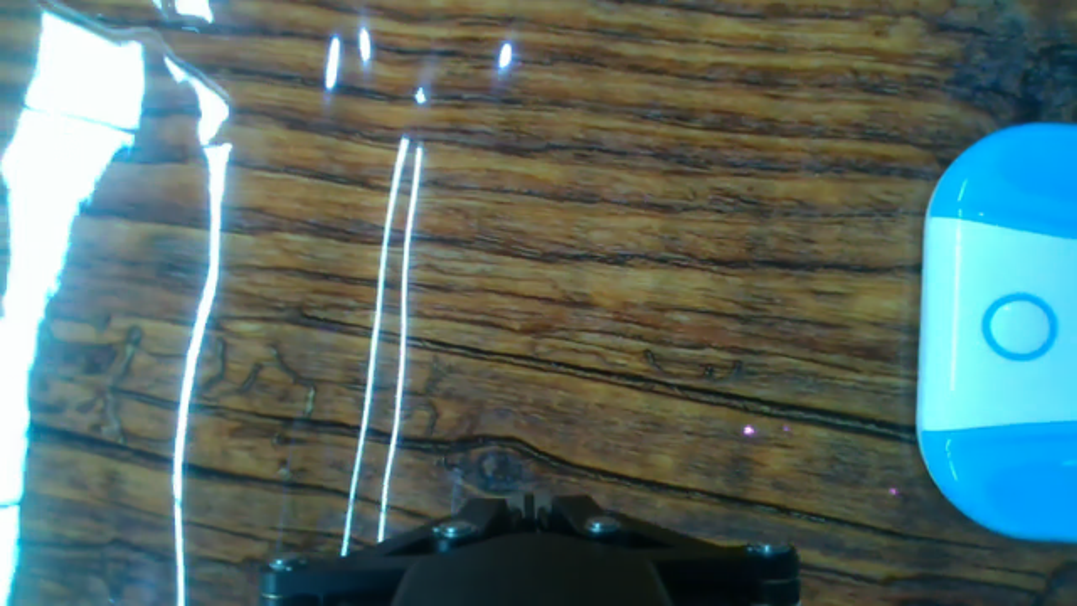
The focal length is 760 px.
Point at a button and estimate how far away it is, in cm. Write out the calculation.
Position in the image: (1018, 318)
Endpoints: (1019, 293), (1019, 361)
Size in the image = 361 - 293 = 68 px
True size: about 2.6 cm
Distance = focal length * true size / size in the image = 760 * 2.6 / 68 = 29.1 cm
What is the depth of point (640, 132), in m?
0.335
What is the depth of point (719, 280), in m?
0.332
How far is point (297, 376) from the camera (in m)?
0.330
